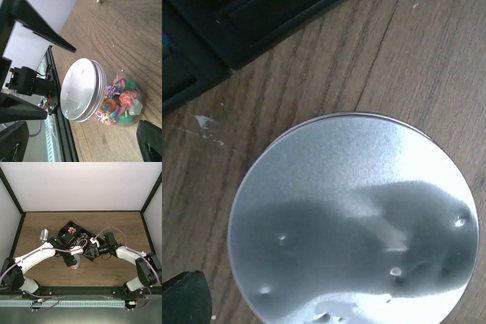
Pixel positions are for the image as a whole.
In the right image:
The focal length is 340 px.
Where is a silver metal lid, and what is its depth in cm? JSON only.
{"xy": [354, 232], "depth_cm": 11.1}
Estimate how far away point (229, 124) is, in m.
0.205
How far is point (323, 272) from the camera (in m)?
0.112
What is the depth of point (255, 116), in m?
0.205
